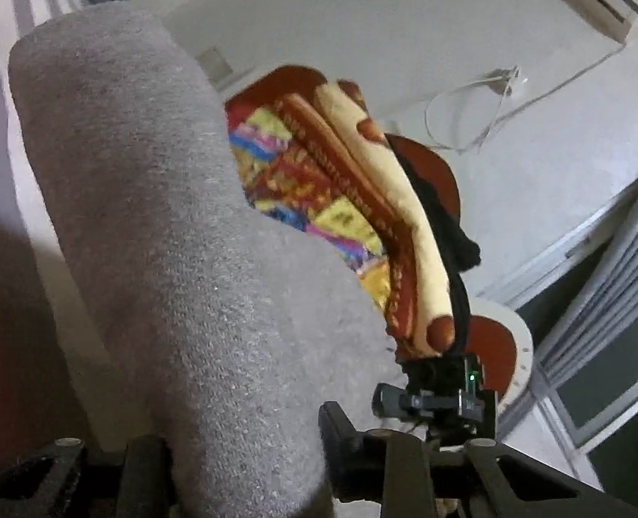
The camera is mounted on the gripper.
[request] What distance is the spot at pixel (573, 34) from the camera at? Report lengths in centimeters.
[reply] I'd say 149.7 cm.
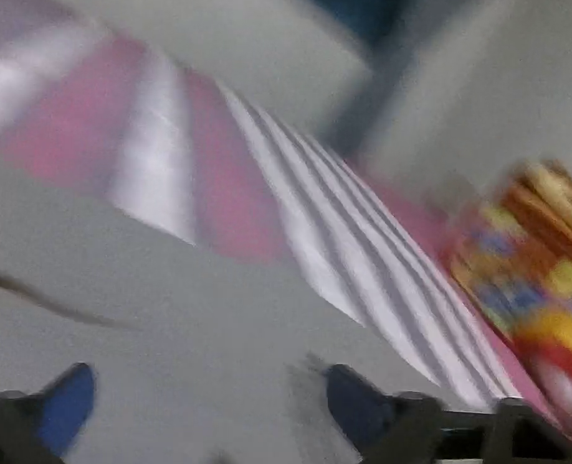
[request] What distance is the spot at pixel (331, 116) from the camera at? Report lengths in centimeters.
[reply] I'd say 219.9 cm.
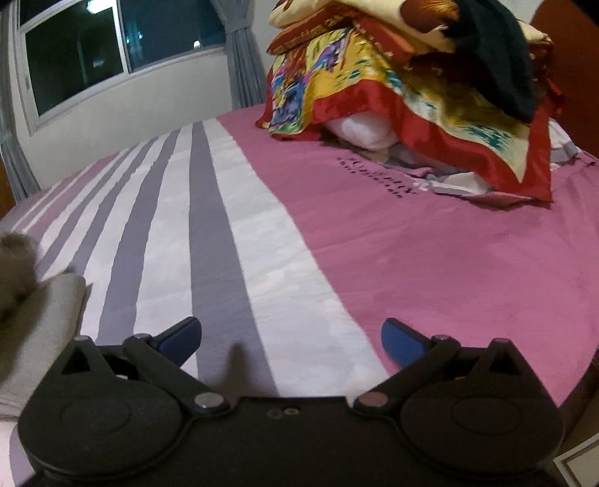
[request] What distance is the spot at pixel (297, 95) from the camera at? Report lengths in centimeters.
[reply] I'd say 55.2 cm.
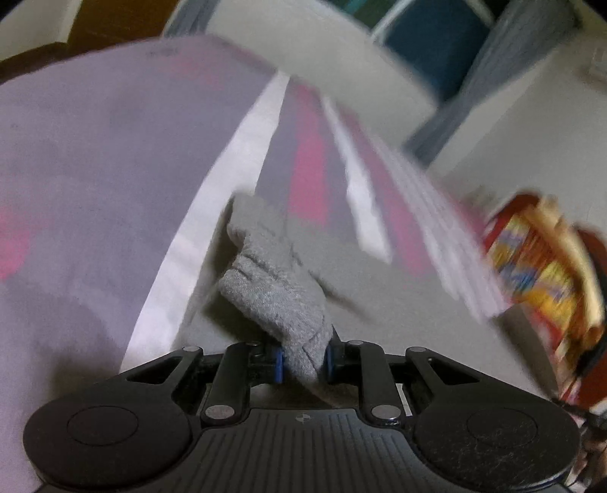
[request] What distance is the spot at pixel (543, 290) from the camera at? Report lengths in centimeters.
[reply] I'd say 73.9 cm.
